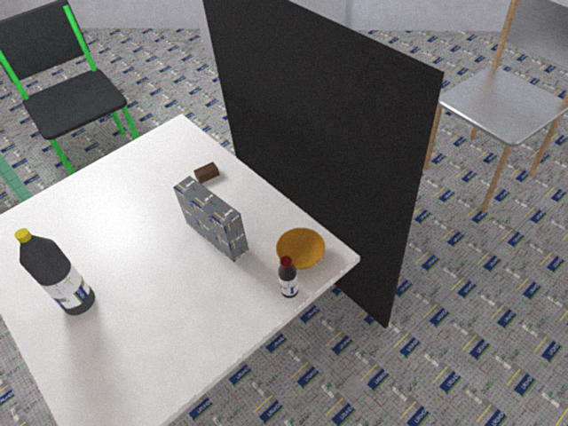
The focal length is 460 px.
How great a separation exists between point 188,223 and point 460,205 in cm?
150.4

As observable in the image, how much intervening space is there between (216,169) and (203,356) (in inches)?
24.59

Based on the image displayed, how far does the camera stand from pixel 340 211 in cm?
166.1

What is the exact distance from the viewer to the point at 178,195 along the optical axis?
1296 mm

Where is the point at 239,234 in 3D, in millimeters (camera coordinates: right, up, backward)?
(-123, -59, -1255)

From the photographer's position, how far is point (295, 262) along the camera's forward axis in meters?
1.291

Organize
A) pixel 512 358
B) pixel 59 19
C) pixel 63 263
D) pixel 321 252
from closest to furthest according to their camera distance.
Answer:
pixel 63 263, pixel 321 252, pixel 512 358, pixel 59 19

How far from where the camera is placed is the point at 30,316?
1.249 m

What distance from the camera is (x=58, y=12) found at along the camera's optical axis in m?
2.261

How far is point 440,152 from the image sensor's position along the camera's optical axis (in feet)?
8.452

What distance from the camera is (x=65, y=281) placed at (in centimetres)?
113.7

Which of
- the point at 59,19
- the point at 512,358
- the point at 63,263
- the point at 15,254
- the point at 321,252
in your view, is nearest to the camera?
the point at 63,263

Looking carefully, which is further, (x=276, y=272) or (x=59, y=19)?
(x=59, y=19)

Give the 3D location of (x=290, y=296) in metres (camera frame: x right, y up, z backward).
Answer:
(0.018, -0.223, -1.218)

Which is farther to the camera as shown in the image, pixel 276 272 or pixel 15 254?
pixel 15 254

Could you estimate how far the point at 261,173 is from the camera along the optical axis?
2017 millimetres

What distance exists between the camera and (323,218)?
5.897 feet

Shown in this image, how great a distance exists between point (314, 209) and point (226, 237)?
0.657m

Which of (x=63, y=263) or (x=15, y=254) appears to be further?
(x=15, y=254)

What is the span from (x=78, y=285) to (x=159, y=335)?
0.246 meters

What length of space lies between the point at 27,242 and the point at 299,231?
683mm

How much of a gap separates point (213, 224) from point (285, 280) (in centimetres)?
24.9

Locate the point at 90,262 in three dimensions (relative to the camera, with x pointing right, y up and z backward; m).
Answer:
(-0.570, -0.145, -1.350)
